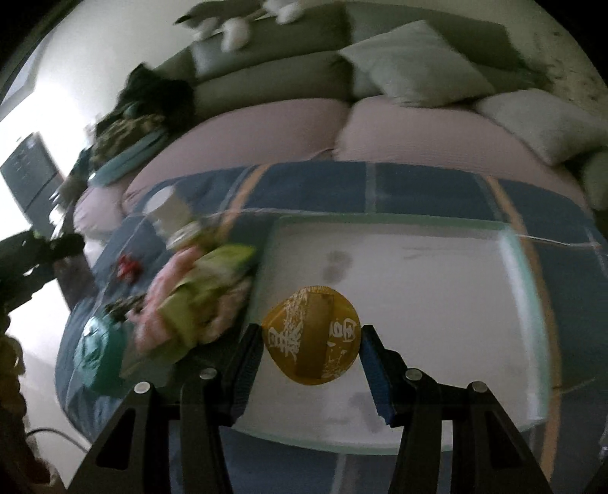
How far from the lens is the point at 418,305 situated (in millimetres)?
202

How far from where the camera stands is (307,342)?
105mm

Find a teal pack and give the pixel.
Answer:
(99, 353)

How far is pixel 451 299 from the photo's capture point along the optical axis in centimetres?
19.7

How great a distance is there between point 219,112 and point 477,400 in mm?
1138

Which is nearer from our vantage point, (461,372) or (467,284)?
(461,372)

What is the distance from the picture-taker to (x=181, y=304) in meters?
0.190

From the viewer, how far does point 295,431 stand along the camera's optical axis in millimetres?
159

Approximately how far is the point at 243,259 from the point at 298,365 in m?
0.163

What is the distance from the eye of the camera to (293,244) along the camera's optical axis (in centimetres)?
27.0

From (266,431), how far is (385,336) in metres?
0.133

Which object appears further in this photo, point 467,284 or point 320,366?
point 467,284

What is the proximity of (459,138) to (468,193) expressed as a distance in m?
0.220

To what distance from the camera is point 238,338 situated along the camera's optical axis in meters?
0.219

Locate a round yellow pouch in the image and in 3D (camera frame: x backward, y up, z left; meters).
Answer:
[312,338], at (-0.105, -0.033, -0.002)

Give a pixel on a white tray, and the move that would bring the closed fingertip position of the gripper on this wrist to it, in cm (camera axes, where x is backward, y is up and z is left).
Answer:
(437,296), offset (-7.3, 0.8, -12.5)

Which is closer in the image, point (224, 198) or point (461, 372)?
point (461, 372)

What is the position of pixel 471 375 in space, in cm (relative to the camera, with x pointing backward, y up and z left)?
(-15.3, -9.4, -14.3)

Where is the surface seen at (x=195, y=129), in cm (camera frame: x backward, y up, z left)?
(-71.4, 53.7, 43.4)

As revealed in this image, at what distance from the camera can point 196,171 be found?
0.485 metres
